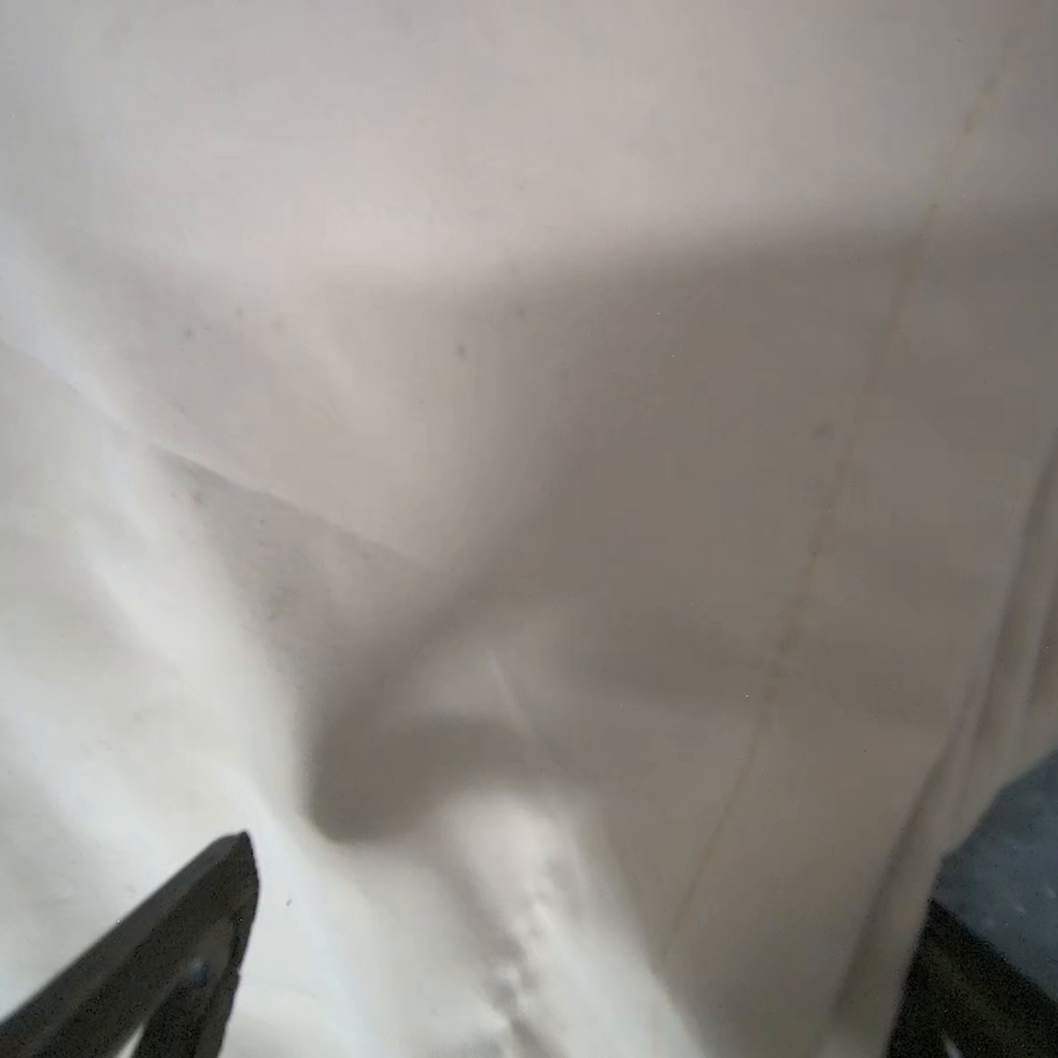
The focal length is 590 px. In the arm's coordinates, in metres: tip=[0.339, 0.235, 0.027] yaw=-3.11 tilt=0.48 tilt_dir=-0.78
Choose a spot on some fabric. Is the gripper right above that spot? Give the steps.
Fabric: pixel (166, 428)
Where the gripper would land: (547, 862)
Error right in the picture ≈ -0.068 m
Error up in the picture ≈ 0.065 m
Picture right, in the arm's axes = (cos(yaw), sin(yaw)) = (cos(-3.11), sin(-3.11)) = (-1.000, -0.032)
Picture up, in the arm's axes = (-sin(yaw), cos(yaw)) = (0.032, -1.000)
Move = error right × picture right + error up × picture up = -0.068 × (-1.000, -0.032) + 0.065 × (0.032, -1.000) = (0.070, -0.063) m
Target = tip + move = (0.339, 0.235) + (0.070, -0.063) = (0.409, 0.172) m
Distance to move = √(0.070² + (-0.063)²) = 0.094 m
Lined up (within 0.02 m)? 0.094 ≥ 0.02, so no
